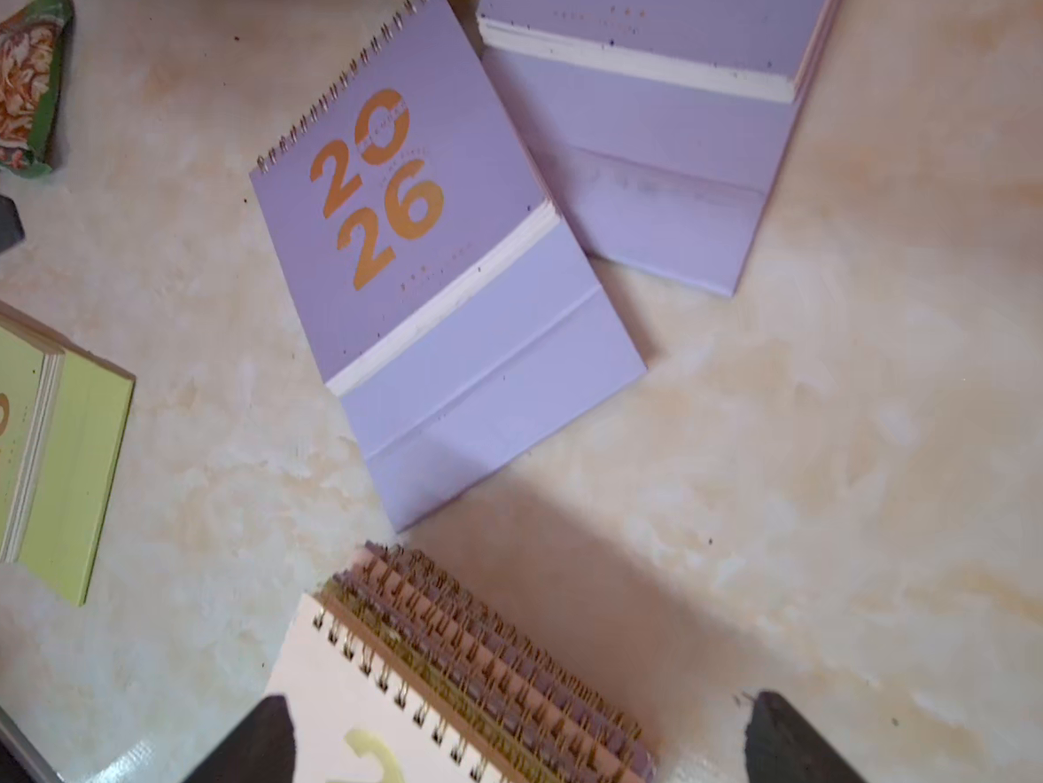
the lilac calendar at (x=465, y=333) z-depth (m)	0.292
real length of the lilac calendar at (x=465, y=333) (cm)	21.5
